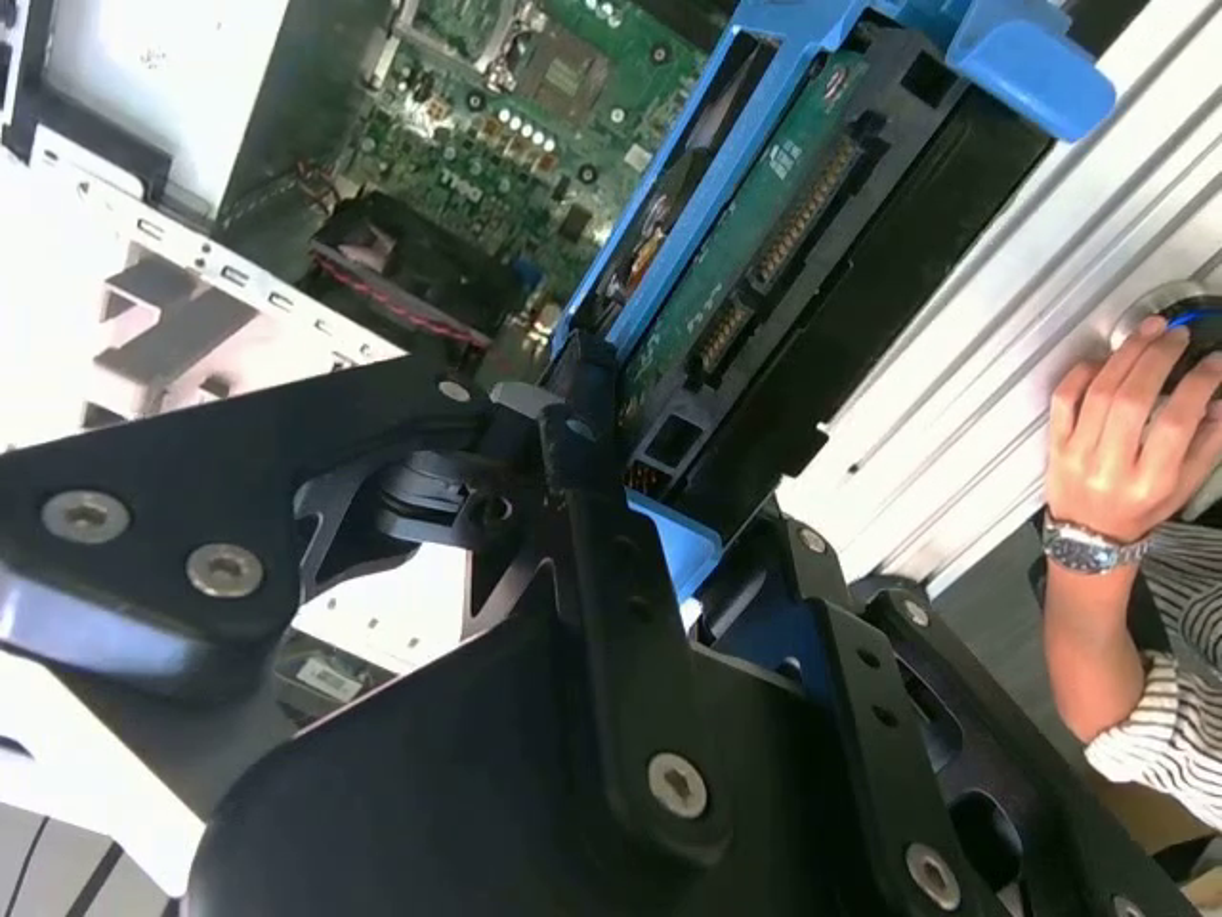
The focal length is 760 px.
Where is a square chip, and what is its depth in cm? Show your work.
Location: (566, 71)
Edges: (530, 55), (600, 93)
Size in pixels = √((600 - 530)² + (93 - 55)²) = 80 px
Actual size ≈ 4.3 cm
Distance = focal length · actual size / size in pixels = 760 · 4.3 / 80 = 40.9 cm
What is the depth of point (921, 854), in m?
0.072
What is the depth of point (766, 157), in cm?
12.4
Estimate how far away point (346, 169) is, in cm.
45.1
